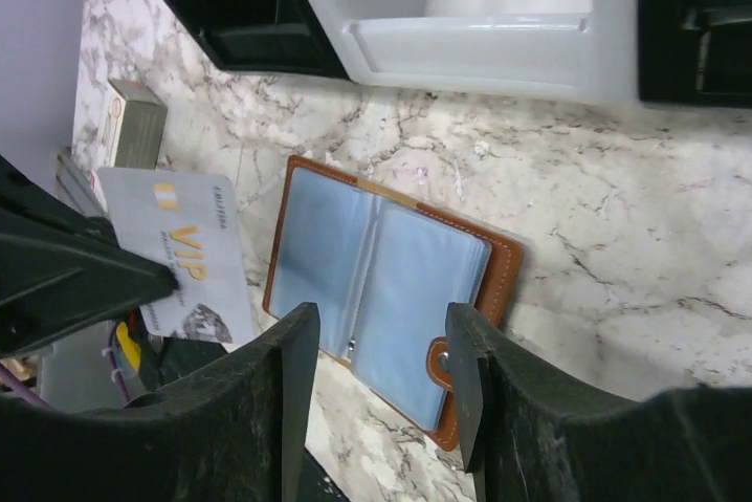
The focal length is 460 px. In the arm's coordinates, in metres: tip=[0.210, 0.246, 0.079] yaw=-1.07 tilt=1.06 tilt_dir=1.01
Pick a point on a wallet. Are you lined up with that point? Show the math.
Wallet: at (377, 257)
Going straight down, the gripper lands at: (475, 296)
Error right in the image: about -0.057 m
Error up in the image: about 0.016 m
Image right, in the arm's axes = (cos(yaw), sin(yaw)) = (cos(-1.07), sin(-1.07)) = (0.480, -0.877)
Image up, in the arm's axes = (-sin(yaw), cos(yaw)) = (0.877, 0.480)
Move = error right * image right + error up * image up = -0.057 * (0.480, -0.877) + 0.016 * (0.877, 0.480) = (-0.013, 0.058) m
New position = tip + move = (0.210, 0.246) + (-0.013, 0.058) = (0.197, 0.304) m
Distance to move = sqrt((-0.013)^2 + 0.058^2) = 0.059 m
Lined up (within 0.02 m)? 0.059 >= 0.02, so no
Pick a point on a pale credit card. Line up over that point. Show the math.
Pale credit card: at (171, 209)
Going straight down, the gripper lands at: (475, 296)
Error right in the image: about -0.084 m
Error up in the image: about 0.037 m
Image right, in the arm's axes = (cos(yaw), sin(yaw)) = (cos(-1.07), sin(-1.07)) = (0.480, -0.877)
Image up, in the arm's axes = (-sin(yaw), cos(yaw)) = (0.877, 0.480)
Move = error right * image right + error up * image up = -0.084 * (0.480, -0.877) + 0.037 * (0.877, 0.480) = (-0.008, 0.091) m
New position = tip + move = (0.210, 0.246) + (-0.008, 0.091) = (0.202, 0.337) m
Distance to move = sqrt((-0.008)^2 + 0.091^2) = 0.091 m
Lined up already (within 0.02 m)? 0.091 >= 0.02, so no
